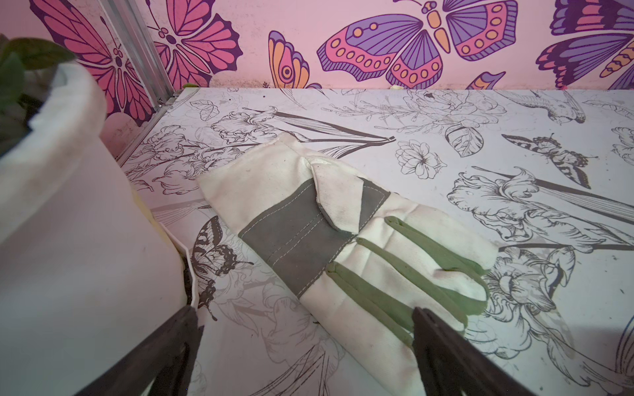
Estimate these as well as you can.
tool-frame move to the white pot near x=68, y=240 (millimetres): 85 to the left, 39 up, 1 forward
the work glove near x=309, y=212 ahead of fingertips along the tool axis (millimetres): 124
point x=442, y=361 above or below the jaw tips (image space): below
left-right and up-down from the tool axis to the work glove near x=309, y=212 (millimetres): 1 to the right, 25 down
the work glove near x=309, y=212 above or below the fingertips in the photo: above
